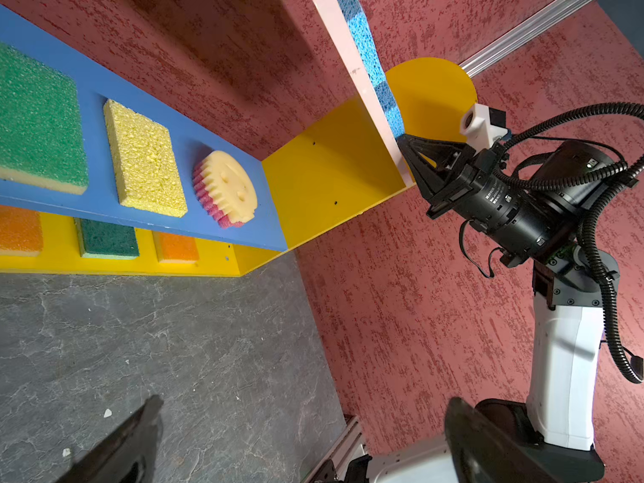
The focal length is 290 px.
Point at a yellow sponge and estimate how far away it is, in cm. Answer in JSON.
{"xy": [147, 175], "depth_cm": 32.6}
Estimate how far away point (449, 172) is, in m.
0.34
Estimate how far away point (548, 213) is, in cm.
34.1
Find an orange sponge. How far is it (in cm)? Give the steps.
Position in the image: (175, 247)
Edges: (155, 246), (197, 249)
Size in pixels = √((197 − 155)² + (249 − 246)²) = 42 px
Actual size ≈ 6.9 cm
Distance = focal length × actual size ÷ size in pixels = 290 × 6.9 ÷ 42 = 47.6 cm
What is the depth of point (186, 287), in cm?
51.3
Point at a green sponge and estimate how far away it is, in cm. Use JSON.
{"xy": [25, 111], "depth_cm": 23.6}
